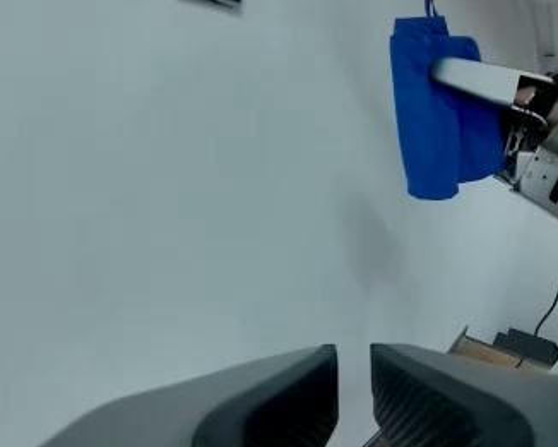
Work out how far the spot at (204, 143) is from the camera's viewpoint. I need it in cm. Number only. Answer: 30.1
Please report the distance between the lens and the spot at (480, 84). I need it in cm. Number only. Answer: 15.1
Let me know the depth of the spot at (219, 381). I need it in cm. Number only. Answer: 8.0
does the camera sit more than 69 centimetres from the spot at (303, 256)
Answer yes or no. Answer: no
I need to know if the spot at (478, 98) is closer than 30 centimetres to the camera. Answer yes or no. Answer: yes
